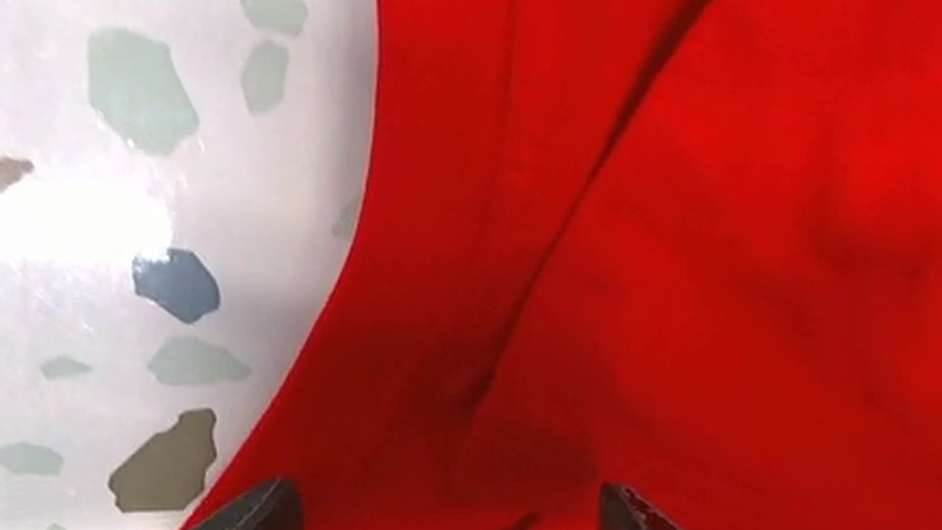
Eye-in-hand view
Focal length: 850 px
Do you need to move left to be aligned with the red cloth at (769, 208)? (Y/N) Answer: N
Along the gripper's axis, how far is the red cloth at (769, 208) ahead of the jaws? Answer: Approx. 1.6in
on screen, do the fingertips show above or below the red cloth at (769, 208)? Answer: Below
